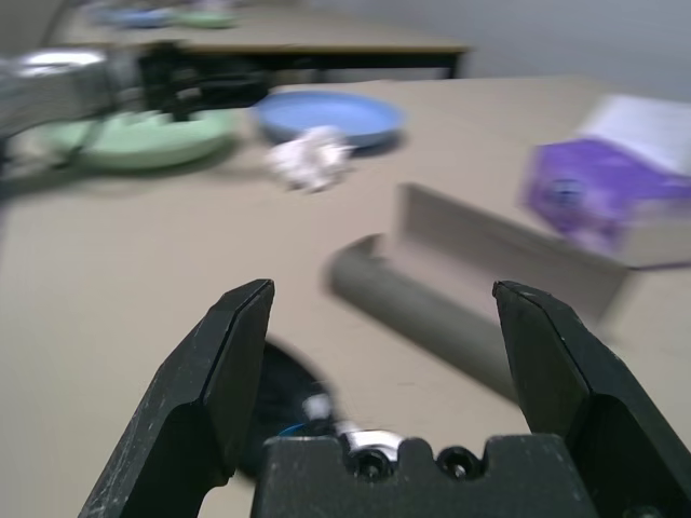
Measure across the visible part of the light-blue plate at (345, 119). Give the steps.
True size ≈ 17.8 cm
Endpoints: (253, 112), (402, 124)
Size in pixels = √((402 − 253)² + (124 − 112)²) = 149 px
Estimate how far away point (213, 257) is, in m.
0.290
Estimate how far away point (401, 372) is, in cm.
22.2
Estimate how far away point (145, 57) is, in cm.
35.3
